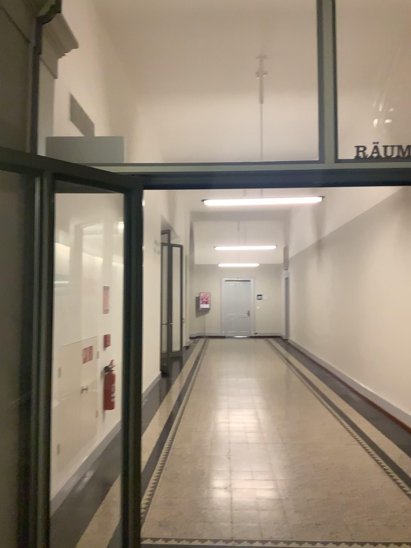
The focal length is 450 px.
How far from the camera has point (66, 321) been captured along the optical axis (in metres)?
1.63

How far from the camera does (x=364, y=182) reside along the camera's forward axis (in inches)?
77.8

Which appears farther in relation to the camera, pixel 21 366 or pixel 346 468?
pixel 346 468

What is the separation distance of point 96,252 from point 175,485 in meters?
2.78

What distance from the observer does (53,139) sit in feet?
6.63

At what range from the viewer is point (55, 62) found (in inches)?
92.0

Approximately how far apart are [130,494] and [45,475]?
14.1 inches

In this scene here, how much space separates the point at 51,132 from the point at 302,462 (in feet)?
11.9

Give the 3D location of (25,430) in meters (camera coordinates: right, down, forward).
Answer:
(-0.73, 0.66, 1.85)

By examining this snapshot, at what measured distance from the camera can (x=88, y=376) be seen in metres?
1.74

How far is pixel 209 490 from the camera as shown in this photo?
375 centimetres

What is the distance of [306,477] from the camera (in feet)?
13.0

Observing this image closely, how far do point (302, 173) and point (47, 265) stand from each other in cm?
113

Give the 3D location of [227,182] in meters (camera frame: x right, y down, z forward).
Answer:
(0.10, -0.38, 2.00)

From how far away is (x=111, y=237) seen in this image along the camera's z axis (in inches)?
73.4

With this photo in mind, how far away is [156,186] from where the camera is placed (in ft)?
6.35

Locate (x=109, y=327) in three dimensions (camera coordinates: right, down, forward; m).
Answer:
(-0.40, 0.25, 1.91)

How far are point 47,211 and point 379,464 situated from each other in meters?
4.05

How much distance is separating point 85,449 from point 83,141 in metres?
1.33
